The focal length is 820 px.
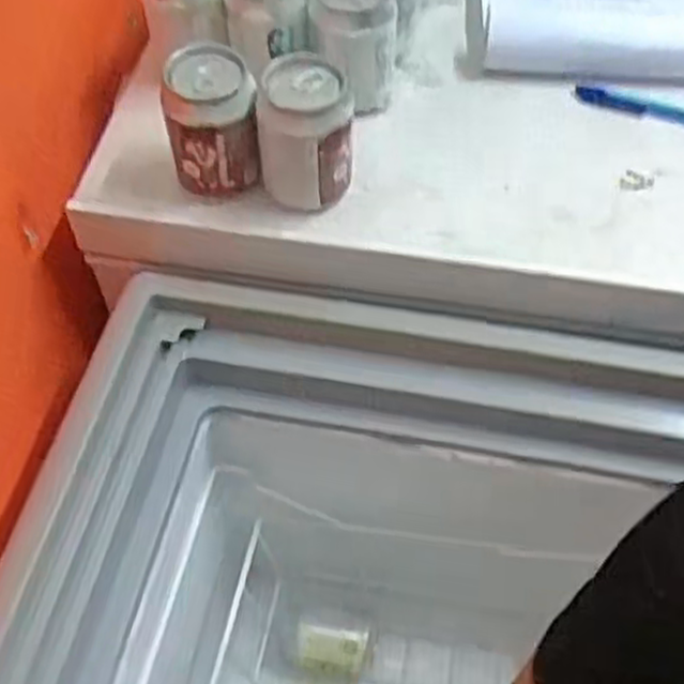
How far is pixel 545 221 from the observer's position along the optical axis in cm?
57.9

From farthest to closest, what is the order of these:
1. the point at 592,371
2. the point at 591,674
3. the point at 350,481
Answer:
the point at 350,481 > the point at 592,371 > the point at 591,674

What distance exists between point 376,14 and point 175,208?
0.646 feet

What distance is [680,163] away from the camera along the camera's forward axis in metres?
0.61

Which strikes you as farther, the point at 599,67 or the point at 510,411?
the point at 599,67

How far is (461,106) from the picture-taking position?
0.65 m

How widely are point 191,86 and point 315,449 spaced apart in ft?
0.90

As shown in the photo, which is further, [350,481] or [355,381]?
[350,481]

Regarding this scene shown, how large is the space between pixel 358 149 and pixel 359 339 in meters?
0.14

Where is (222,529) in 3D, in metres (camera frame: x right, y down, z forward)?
(-0.113, 0.176, 0.767)

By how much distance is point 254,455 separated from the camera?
648 millimetres

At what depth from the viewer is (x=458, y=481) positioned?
61.9 centimetres

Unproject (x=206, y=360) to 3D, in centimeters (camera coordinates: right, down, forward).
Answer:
(-9.9, 1.3, 59.3)

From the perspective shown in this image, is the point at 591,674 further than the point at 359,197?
No

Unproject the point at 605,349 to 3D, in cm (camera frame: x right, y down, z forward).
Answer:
(18.1, 0.5, 56.7)

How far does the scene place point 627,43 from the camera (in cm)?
65.2

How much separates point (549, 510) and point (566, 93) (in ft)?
1.07

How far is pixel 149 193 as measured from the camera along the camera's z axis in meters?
0.62

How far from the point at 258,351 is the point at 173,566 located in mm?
178

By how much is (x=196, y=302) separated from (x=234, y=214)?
0.07 m

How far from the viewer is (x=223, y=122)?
52.8cm

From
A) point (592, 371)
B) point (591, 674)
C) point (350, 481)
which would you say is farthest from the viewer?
point (350, 481)

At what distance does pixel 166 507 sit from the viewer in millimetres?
620
